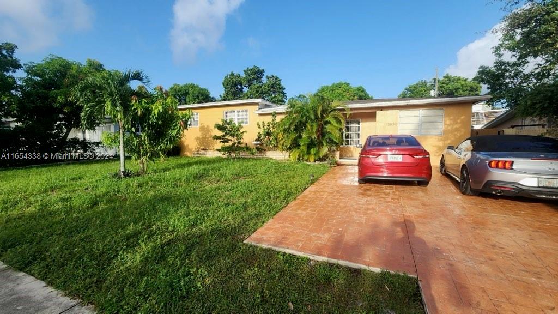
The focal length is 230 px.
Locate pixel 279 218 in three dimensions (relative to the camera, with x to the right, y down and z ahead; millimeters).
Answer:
(5, 1020, 3754)

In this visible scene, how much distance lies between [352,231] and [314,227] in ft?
1.79

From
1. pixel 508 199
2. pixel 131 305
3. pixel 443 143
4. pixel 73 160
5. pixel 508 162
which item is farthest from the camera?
pixel 73 160

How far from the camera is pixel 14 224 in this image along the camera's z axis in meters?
3.63

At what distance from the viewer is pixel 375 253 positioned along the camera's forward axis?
266 centimetres

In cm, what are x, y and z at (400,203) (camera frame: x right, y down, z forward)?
(244, 93, 455)

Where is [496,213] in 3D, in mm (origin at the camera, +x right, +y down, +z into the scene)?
(3743, 972, 3889)

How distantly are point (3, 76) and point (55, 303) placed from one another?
1339 cm

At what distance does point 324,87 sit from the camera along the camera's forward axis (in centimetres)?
3878

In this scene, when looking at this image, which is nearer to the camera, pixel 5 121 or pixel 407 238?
pixel 407 238

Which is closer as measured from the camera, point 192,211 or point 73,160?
point 192,211

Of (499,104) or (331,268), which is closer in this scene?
(331,268)

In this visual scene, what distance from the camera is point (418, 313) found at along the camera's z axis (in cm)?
179

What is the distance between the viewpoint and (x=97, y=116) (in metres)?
6.77

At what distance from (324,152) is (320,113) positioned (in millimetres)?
1689

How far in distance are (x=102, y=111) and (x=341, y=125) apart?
8.37 m

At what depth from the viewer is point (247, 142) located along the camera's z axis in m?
13.5

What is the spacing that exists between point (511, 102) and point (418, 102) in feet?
28.2

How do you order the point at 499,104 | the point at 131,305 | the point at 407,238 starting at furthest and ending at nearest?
the point at 499,104
the point at 407,238
the point at 131,305

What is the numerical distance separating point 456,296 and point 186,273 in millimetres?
2500

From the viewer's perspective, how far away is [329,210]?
4121 mm

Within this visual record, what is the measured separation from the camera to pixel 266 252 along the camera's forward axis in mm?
2674

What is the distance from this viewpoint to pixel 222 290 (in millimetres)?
2053
